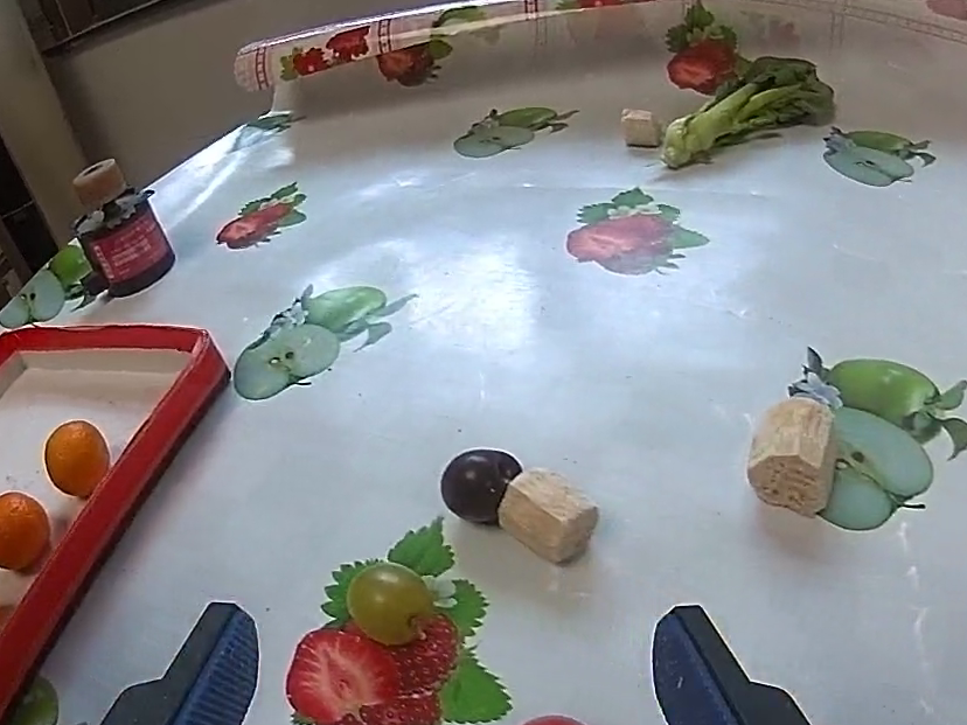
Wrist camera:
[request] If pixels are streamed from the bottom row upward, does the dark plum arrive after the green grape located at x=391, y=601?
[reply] yes
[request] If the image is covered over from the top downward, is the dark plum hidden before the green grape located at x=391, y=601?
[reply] yes
